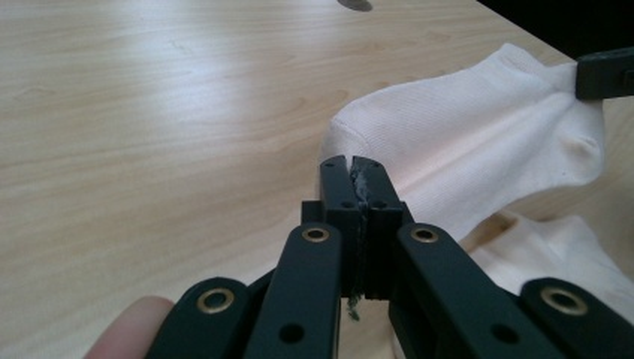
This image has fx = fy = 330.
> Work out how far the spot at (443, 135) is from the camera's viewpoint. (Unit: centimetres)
14.0 cm
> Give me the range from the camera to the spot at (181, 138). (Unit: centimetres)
21.3 cm
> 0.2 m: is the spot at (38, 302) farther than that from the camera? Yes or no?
no
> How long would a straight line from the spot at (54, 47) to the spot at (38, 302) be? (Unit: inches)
8.0 in
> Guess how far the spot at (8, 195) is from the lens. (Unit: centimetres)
16.5 cm
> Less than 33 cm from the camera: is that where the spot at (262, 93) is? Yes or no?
yes
